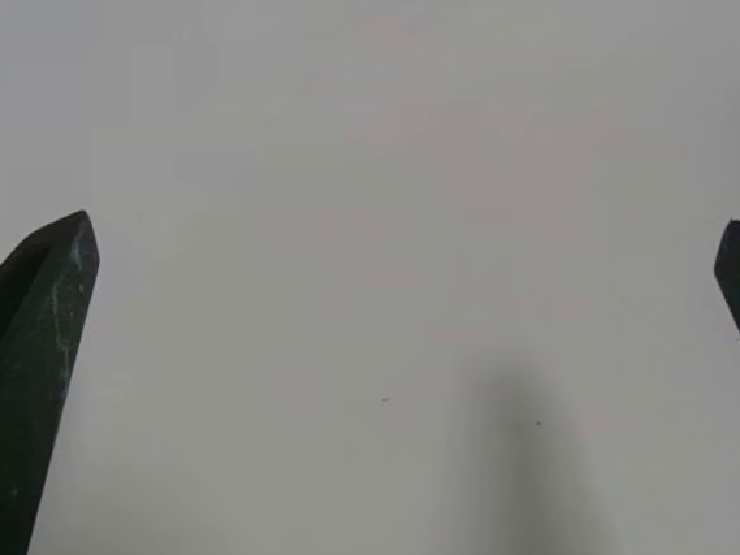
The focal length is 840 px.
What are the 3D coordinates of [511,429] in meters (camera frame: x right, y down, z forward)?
(0.030, 0.032, 0.178)

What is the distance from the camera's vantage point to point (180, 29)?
0.888 feet

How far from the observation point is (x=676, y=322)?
0.187m

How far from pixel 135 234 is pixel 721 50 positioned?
16.8 centimetres

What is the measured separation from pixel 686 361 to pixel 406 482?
0.214 ft

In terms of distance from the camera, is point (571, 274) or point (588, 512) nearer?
point (588, 512)

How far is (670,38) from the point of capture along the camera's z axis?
0.238m

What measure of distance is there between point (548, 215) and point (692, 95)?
55 millimetres

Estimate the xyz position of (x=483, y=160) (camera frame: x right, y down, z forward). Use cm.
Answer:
(3.0, -3.1, 22.1)

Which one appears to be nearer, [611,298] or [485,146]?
[611,298]

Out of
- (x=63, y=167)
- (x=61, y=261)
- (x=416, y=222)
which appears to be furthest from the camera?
(x=63, y=167)

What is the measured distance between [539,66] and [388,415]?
0.114 meters

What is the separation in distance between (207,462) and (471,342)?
0.211 feet

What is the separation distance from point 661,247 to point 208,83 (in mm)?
140

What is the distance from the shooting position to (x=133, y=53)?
267 mm

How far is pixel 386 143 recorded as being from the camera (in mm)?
230

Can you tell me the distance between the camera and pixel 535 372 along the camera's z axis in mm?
185

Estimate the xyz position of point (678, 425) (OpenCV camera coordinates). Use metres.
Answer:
(0.063, 0.030, 0.174)

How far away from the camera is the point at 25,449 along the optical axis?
93 mm

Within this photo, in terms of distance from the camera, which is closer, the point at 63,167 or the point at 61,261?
the point at 61,261

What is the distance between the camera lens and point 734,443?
17.0 centimetres

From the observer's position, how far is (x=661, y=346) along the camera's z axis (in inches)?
7.25

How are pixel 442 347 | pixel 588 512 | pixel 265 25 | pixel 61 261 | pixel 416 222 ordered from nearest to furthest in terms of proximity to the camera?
pixel 61 261, pixel 588 512, pixel 442 347, pixel 416 222, pixel 265 25
